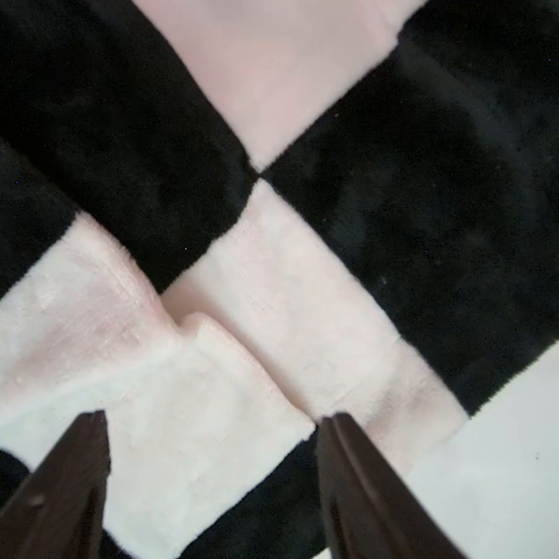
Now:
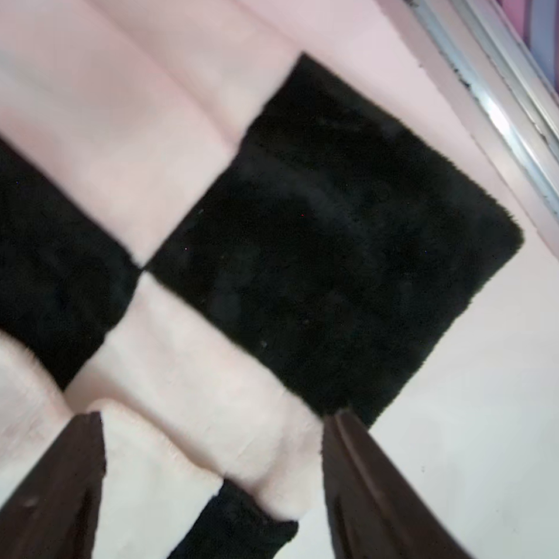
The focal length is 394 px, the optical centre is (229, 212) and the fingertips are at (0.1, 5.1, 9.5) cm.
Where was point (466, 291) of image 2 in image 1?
out of view
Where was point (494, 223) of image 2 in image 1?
out of view
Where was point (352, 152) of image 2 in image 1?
[530, 63]
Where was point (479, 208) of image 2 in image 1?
out of view
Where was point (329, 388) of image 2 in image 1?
[452, 343]
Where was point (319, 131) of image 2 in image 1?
[496, 32]
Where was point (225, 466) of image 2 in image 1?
[319, 411]
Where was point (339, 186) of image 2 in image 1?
[506, 104]
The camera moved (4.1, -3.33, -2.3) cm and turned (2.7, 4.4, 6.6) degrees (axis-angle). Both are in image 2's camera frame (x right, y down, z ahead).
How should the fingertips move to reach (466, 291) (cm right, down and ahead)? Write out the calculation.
Same point in image 1: out of view, so can't triangulate
Depth by eye: about 20.4 cm
Right of the camera: about 12.3 cm
Down from the camera: about 3.8 cm
Offset = (right, down, depth) - fingertips = (12.3, 3.8, 20.4) - (0.1, 5.1, 9.5) = (12.2, -1.3, 10.9) cm
If I closed now, would that point be between the fingertips? no
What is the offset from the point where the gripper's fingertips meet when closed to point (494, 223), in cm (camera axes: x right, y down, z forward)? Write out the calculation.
Same point in image 1: out of view, so can't triangulate
Depth by eye: about 19.4 cm
Right of the camera = (x - centre x) * depth / focal length = (494 - 229) * 19.4 / 394 = 13.0 cm
Down from the camera = (y - centre y) * depth / focal length = (223 - 212) * 19.4 / 394 = 0.5 cm
Offset = (right, down, depth) - fingertips = (13.0, 0.5, 19.4) - (0.1, 5.1, 9.5) = (12.9, -4.6, 9.9) cm
If I closed now, would that point be between the fingertips? no
